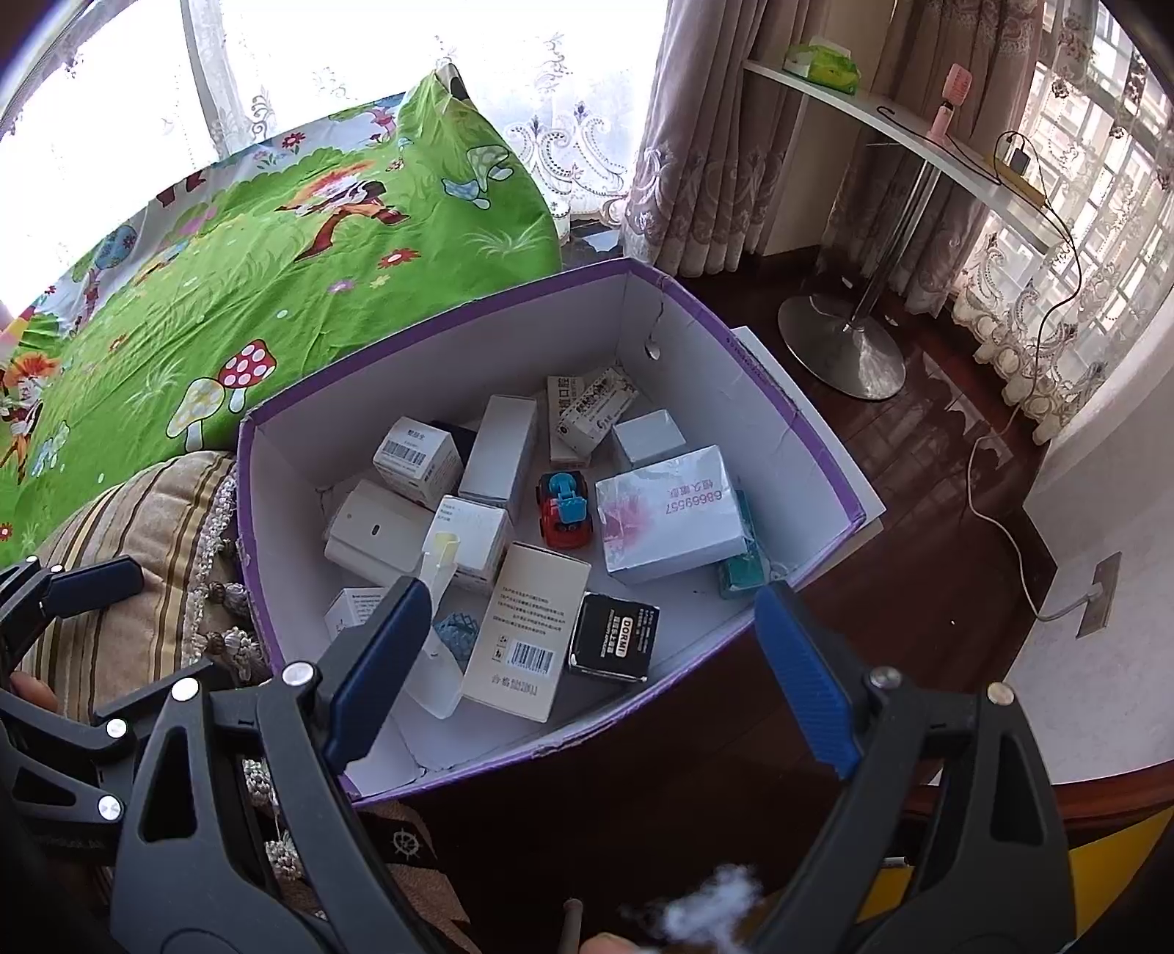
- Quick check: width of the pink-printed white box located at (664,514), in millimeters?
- Approx. 88 millimeters
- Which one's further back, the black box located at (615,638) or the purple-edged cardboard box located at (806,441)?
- The purple-edged cardboard box
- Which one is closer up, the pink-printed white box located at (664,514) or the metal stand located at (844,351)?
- The pink-printed white box
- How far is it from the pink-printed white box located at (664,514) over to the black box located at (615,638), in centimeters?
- Approx. 9.4 centimeters
